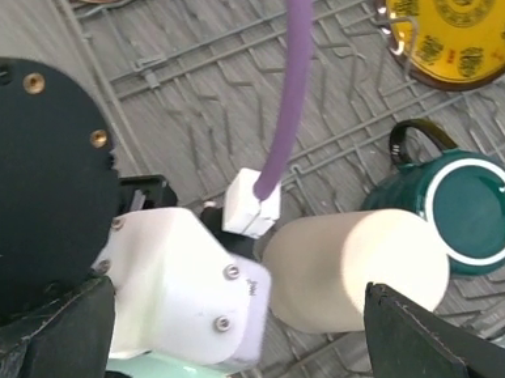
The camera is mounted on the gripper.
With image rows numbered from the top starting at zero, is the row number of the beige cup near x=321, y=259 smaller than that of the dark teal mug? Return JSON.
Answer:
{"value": "no"}
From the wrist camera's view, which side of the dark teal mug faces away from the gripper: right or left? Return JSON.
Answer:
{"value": "right"}
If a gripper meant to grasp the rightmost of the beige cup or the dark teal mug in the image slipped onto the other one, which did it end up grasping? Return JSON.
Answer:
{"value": "the beige cup"}
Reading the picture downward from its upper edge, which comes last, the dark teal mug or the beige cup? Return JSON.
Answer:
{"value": "the beige cup"}
